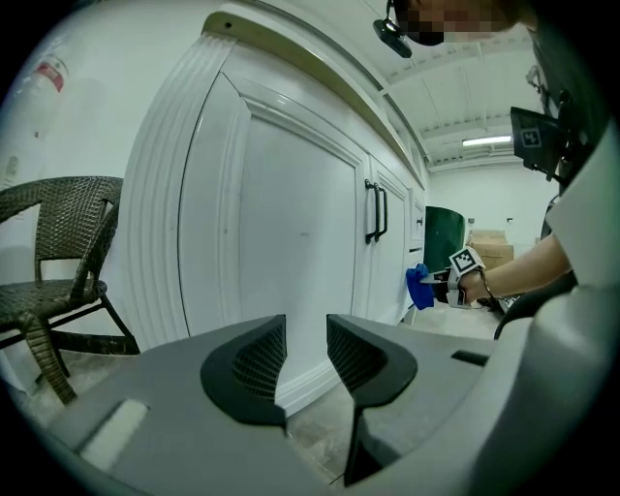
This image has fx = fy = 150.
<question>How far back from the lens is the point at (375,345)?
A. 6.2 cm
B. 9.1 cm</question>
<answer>A</answer>
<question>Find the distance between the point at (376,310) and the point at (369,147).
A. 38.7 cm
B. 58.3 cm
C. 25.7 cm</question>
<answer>A</answer>
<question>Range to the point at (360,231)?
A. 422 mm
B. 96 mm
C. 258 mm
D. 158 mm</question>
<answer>C</answer>
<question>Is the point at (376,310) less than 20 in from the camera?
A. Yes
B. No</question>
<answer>A</answer>
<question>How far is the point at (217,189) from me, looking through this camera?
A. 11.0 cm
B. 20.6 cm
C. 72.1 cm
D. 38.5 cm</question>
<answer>A</answer>
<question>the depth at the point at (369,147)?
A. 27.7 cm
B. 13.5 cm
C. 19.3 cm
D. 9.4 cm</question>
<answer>A</answer>
